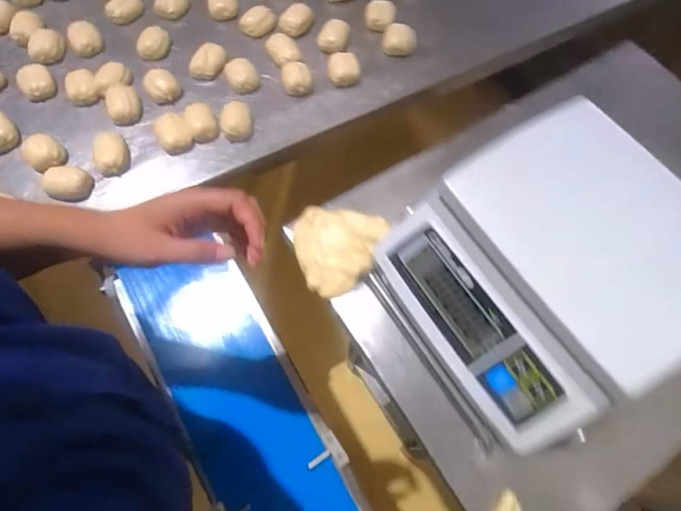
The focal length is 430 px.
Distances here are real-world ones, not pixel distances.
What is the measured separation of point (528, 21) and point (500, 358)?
1.154 metres

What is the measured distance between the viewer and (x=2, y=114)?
0.644m

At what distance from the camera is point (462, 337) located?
41.3cm

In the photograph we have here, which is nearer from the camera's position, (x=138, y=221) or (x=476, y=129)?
(x=138, y=221)

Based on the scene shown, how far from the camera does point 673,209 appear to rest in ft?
1.284

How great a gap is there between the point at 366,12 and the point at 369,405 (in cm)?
105.6

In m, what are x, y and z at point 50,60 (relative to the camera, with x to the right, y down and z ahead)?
(-0.466, -0.313, 0.696)

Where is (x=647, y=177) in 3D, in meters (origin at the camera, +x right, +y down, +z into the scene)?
(0.279, -0.071, 0.395)

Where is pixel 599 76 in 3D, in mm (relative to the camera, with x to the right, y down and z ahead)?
(356, -245, 595)

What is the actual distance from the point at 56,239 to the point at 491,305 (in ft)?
1.215

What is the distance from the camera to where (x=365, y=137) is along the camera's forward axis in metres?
0.684

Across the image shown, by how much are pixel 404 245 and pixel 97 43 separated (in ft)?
2.122

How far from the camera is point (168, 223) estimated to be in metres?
0.327

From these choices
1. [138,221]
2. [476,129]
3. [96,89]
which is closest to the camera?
[138,221]

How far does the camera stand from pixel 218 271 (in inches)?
26.39

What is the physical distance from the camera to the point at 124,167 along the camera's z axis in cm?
63.2

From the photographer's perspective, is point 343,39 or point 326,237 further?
point 343,39

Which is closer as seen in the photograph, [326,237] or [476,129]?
[326,237]

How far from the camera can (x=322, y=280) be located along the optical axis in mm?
479

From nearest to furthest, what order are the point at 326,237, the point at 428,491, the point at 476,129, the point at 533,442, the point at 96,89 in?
the point at 533,442
the point at 326,237
the point at 476,129
the point at 96,89
the point at 428,491

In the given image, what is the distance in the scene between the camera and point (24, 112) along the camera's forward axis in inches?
25.69

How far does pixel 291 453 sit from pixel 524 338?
0.368m

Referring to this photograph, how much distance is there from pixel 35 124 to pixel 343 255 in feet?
1.706
